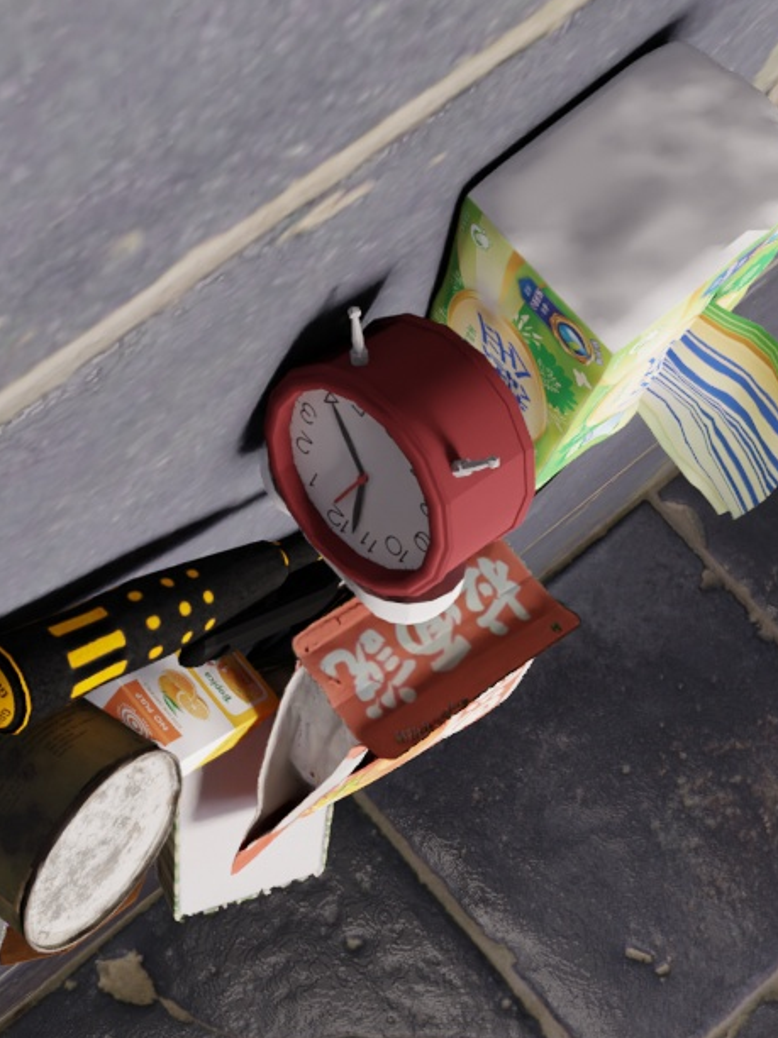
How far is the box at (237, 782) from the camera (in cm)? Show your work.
Edges: (293, 675), (292, 883)
Real size: about 13.3 cm
Size in the image = sqrt((293 - 292)^2 + (883 - 675)^2) = 208 px
Focal length: about 1560 px
Distance = focal length * real size / size in the image = 1560 * 13.3 / 208 = 99.8 cm
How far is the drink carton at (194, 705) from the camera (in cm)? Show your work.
Edges: (143, 736), (238, 653)
Real size: about 6.7 cm
Size in the image = sqrt((238 - 143)^2 + (736 - 653)^2) = 126 px
Distance = focal length * real size / size in the image = 1560 * 6.7 / 126 = 83.0 cm
